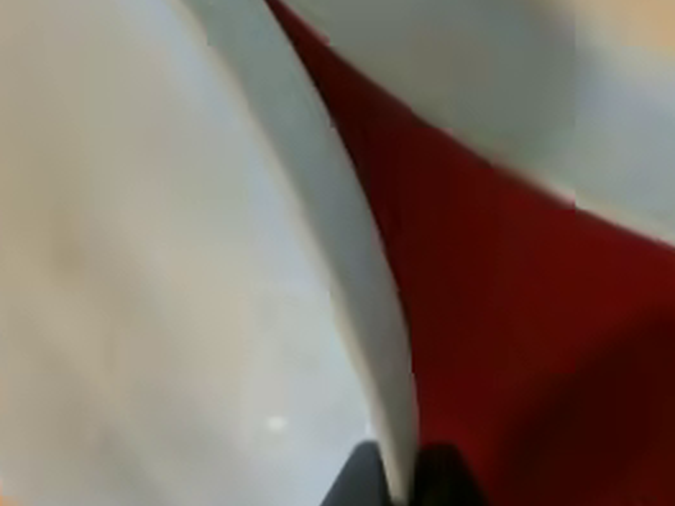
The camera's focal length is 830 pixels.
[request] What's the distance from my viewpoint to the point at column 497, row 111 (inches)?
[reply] Somewhere near 4.1 inches.
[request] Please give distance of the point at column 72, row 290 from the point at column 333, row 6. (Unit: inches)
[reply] I'd say 2.5 inches.
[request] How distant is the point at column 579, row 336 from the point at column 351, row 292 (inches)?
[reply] About 1.4 inches.
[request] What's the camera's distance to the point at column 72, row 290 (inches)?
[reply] The depth is 5.4 inches.
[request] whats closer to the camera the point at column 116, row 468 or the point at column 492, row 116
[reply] That's the point at column 492, row 116.
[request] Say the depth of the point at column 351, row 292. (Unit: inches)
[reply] I'd estimate 3.7 inches.
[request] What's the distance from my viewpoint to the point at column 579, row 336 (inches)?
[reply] 4.4 inches from the camera.
